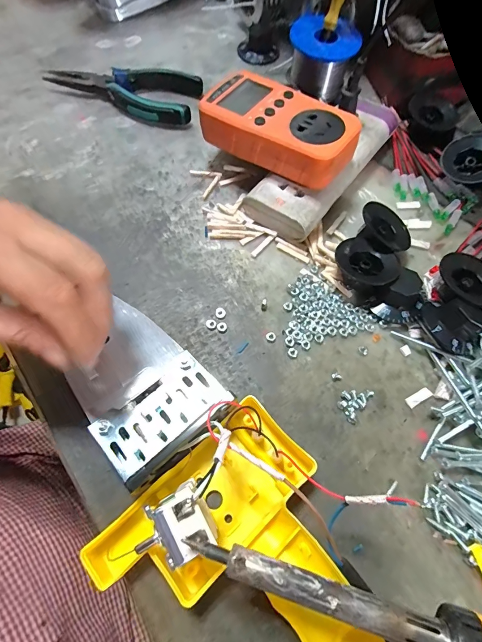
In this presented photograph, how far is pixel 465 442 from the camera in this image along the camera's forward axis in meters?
0.238

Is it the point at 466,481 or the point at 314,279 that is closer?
the point at 466,481

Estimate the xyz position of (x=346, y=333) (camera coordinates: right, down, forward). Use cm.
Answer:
(8.1, 0.9, 26.4)

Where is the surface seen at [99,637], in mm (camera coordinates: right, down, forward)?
(-115, 257, 278)

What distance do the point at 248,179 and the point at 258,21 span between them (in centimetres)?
22.7

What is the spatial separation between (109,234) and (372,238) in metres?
0.219

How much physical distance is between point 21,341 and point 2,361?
0.989 metres

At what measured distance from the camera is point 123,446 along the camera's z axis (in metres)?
0.202

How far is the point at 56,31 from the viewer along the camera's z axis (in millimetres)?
411

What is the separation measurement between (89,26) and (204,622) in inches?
23.41

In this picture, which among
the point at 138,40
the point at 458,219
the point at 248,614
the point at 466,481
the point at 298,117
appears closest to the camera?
the point at 248,614

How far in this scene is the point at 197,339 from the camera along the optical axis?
259 mm

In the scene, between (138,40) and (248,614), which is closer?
(248,614)

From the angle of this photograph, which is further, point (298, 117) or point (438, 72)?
point (438, 72)

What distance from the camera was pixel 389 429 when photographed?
0.237m

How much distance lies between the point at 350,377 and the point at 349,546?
10.6 cm

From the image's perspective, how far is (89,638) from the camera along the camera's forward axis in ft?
0.890

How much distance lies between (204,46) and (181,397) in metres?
0.428

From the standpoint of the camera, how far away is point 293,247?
29.2 centimetres

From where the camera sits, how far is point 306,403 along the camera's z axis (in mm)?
242

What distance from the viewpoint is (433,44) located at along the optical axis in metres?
0.369

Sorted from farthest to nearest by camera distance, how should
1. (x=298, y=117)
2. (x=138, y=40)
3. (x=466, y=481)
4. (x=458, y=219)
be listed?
(x=138, y=40) > (x=458, y=219) > (x=298, y=117) > (x=466, y=481)

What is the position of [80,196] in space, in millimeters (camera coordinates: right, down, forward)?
(-144, -112, 308)
